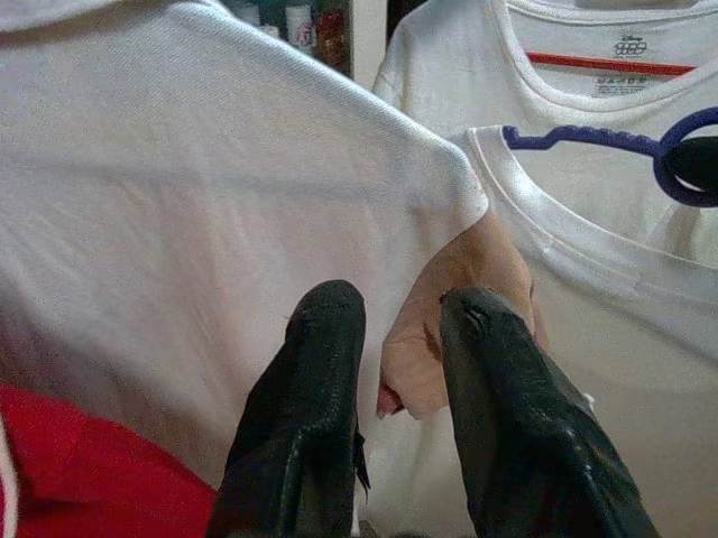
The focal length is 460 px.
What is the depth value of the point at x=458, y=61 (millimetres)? I'd estimate 377 mm.
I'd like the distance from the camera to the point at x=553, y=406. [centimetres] 6.2 cm.
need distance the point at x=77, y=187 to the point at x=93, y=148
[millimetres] Around 34 mm, point to point.
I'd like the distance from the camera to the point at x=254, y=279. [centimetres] About 23.5 cm from the camera.
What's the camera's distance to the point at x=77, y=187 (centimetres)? Maybe 22.3 cm.
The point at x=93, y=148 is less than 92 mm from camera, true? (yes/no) no
